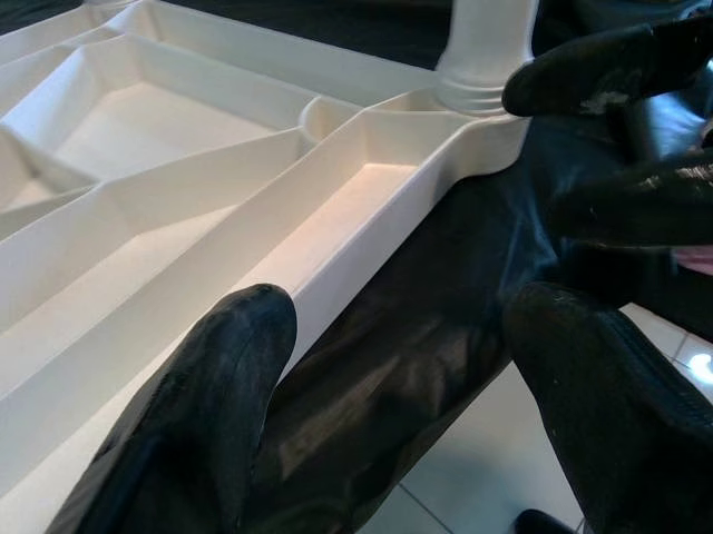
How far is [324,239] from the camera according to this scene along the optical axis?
191mm

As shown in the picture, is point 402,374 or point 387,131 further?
point 387,131

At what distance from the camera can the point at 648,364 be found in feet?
0.213

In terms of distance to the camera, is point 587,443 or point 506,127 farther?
point 506,127

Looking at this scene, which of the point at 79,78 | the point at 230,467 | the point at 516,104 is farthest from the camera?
the point at 79,78

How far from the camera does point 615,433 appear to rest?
0.217 ft

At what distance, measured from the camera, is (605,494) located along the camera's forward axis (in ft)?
0.222

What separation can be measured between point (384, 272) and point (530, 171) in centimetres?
10.0

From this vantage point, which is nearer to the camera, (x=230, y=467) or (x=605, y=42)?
(x=230, y=467)

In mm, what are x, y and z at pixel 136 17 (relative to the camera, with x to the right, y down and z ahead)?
(-164, -182, 326)

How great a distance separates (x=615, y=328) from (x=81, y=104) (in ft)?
1.060

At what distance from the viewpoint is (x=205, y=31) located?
0.308 metres

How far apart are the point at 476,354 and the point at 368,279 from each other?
0.166ft

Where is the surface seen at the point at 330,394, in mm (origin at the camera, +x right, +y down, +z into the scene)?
(-11, 45, 157)

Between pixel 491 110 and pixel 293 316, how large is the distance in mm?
155

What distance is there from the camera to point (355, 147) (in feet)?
0.714

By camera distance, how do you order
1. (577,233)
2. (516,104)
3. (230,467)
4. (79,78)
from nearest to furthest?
(230,467) < (577,233) < (516,104) < (79,78)

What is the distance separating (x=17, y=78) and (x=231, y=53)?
13.2 centimetres

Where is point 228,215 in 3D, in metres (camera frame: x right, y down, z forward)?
(-0.049, -0.019, 0.168)

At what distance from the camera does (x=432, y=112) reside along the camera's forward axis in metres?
0.209

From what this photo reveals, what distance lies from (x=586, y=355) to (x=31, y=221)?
0.675ft

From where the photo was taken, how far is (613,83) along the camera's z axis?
0.177 metres

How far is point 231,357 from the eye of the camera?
71mm
